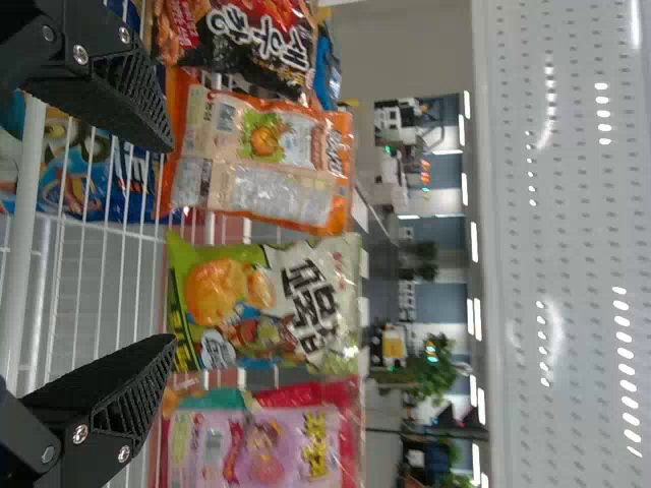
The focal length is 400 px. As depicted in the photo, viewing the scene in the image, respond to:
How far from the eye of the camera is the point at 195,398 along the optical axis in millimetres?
426

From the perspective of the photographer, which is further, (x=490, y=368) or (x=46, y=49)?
(x=490, y=368)

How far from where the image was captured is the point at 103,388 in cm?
11.0

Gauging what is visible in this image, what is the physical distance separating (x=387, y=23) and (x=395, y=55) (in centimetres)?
20.1

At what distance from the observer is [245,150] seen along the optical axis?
43.7 cm

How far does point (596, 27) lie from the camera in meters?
0.446

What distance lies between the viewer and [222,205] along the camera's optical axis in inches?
17.04

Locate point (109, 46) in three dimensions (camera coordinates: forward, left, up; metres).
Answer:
(0.112, 0.062, 0.055)

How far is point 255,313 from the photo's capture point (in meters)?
0.427

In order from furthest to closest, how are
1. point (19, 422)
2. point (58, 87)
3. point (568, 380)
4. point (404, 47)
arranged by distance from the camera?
point (404, 47)
point (568, 380)
point (58, 87)
point (19, 422)

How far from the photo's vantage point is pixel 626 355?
1.310 feet

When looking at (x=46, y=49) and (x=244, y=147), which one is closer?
(x=46, y=49)

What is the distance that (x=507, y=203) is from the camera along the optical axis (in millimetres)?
446

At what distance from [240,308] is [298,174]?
164 millimetres

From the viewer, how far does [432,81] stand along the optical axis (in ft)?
7.368

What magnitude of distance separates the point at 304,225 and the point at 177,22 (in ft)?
0.846

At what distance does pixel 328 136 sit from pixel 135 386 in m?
0.407

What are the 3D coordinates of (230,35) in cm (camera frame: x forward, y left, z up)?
(43.8, 11.0, 22.8)

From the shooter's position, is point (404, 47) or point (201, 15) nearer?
point (201, 15)

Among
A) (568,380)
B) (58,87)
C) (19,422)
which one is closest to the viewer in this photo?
(19,422)

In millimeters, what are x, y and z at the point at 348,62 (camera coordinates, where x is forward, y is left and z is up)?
(2144, -98, 964)

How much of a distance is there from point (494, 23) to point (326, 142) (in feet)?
0.799

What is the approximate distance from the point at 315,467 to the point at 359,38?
2013 millimetres
